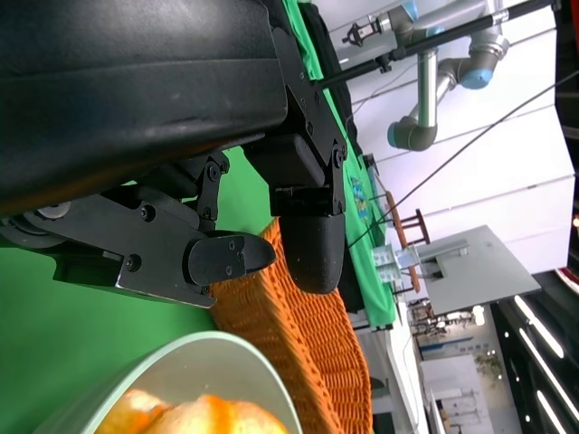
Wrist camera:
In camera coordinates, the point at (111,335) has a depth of 23.6 cm.
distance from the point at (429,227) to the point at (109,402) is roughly 200.3 cm
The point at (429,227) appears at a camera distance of 195.3 cm.
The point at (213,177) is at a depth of 13.9 cm.
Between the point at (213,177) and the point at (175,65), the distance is 7.8 cm.
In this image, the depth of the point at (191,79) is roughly 6.5 cm.
